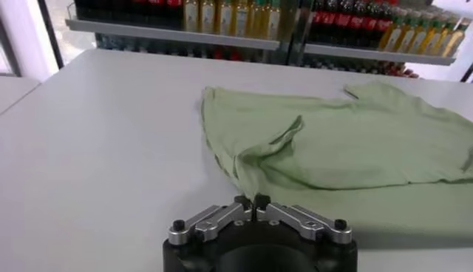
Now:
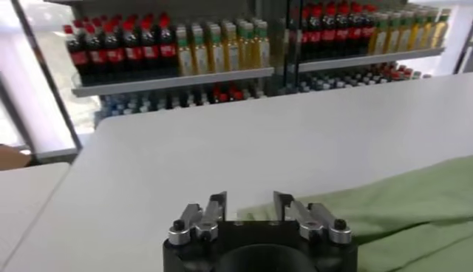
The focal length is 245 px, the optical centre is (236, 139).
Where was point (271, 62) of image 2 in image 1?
[278, 35]
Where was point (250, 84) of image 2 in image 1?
[254, 56]
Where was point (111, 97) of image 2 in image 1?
[107, 38]
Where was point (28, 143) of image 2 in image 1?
[16, 71]
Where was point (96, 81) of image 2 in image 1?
[93, 17]
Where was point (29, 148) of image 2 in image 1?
[16, 76]
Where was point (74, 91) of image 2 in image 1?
[67, 22]
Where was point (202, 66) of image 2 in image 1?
[207, 24]
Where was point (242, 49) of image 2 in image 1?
[251, 15]
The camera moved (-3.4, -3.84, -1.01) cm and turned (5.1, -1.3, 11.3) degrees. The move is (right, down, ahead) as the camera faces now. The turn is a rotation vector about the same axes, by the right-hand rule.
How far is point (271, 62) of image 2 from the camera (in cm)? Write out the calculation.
Match in image 1: (278, 35)
Lens distortion: small
Corrected for the turn = (278, 35) rotated by (-5.1, 1.3, -11.3) degrees = (264, 53)
Parallax in y = 53 - 62 = -9 px, too small to triangulate
Depth ~ 115.5 cm
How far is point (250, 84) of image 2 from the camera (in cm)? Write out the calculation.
Match in image 1: (254, 56)
Lens distortion: small
Corrected for the turn = (254, 56) rotated by (-5.1, 1.3, -11.3) degrees = (245, 77)
Parallax in y = 77 - 84 = -7 px, too small to triangulate
Depth ~ 136.5 cm
